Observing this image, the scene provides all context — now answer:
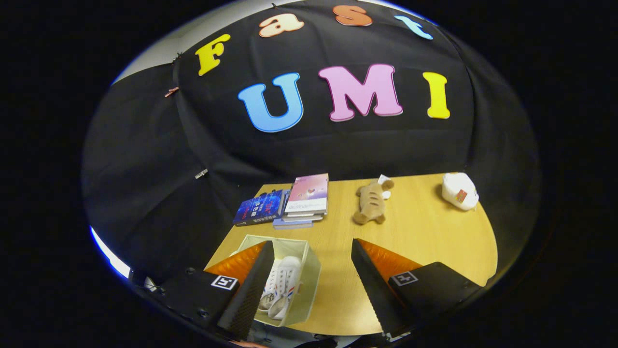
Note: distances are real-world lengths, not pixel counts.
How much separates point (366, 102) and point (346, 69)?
0.673 ft

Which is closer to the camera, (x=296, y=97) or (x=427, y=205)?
(x=427, y=205)

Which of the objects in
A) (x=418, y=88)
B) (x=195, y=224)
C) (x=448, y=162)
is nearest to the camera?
(x=418, y=88)

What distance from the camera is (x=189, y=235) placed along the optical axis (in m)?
0.726

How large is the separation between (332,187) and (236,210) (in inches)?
31.35

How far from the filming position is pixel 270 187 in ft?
3.290

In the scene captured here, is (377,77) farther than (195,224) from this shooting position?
No

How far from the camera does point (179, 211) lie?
70.8 cm

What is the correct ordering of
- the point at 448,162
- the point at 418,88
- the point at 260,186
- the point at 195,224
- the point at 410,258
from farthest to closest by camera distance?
the point at 260,186 → the point at 195,224 → the point at 448,162 → the point at 418,88 → the point at 410,258

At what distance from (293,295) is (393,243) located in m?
0.370

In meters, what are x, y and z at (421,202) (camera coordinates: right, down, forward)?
(0.458, 0.109, 0.553)

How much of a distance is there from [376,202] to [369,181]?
0.878 feet

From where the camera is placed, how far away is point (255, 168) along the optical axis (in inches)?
40.36

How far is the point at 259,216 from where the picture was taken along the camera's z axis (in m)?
0.642

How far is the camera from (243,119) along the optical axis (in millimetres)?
772

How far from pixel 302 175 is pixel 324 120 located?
39.7cm

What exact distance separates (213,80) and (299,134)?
0.693m

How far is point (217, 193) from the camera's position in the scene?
1.036 m

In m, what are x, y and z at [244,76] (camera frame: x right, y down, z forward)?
(-0.358, -0.624, 0.595)

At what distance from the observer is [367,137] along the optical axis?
716 millimetres

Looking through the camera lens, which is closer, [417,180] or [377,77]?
[377,77]

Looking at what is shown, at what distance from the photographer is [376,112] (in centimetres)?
63.1

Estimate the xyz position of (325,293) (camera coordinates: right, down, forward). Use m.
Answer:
(0.035, 0.374, 0.345)
